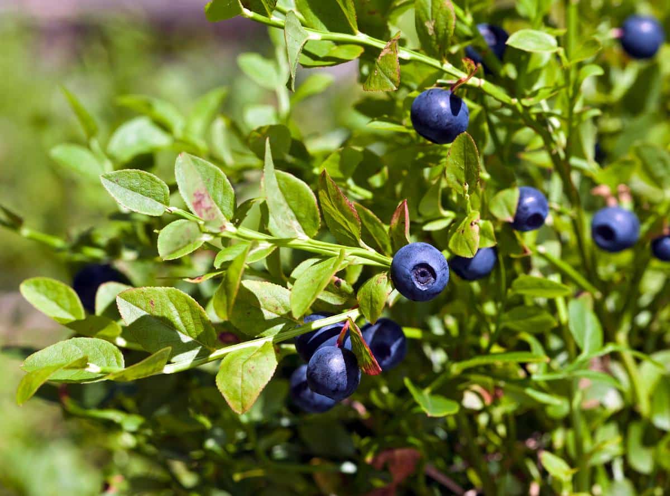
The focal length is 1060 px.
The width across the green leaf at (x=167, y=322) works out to 9 millimeters.
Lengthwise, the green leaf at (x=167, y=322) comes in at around 16 millimeters.
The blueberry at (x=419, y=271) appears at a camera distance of 142 millimeters.
